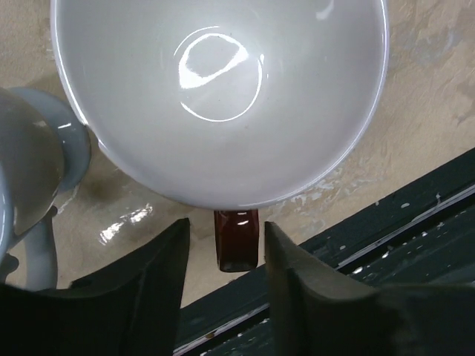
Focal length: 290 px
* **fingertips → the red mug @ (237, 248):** 2.4 cm.
